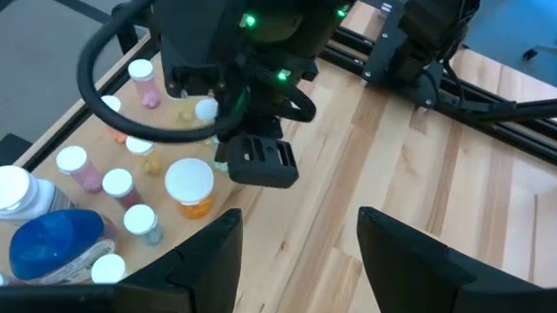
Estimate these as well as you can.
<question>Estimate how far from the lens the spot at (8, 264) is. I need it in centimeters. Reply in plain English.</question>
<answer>From the lens, the spot at (8, 264) is about 29.7 centimeters away.</answer>
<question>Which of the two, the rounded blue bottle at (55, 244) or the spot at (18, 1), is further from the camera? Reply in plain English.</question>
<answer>Of the rounded blue bottle at (55, 244) and the spot at (18, 1), the one with the larger depth is the spot at (18, 1).</answer>
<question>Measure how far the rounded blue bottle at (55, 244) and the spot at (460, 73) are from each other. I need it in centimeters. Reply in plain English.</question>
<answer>The vector from the rounded blue bottle at (55, 244) to the spot at (460, 73) has a length of 65.9 centimeters.</answer>
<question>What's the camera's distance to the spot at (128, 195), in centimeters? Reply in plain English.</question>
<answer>From where the picture was taken, the spot at (128, 195) is about 30.1 centimeters away.</answer>
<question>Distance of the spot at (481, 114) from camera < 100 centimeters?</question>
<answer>Yes</answer>
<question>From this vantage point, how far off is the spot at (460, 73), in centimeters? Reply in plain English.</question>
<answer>Relative to the camera, the spot at (460, 73) sits at a depth of 59.8 centimeters.</answer>
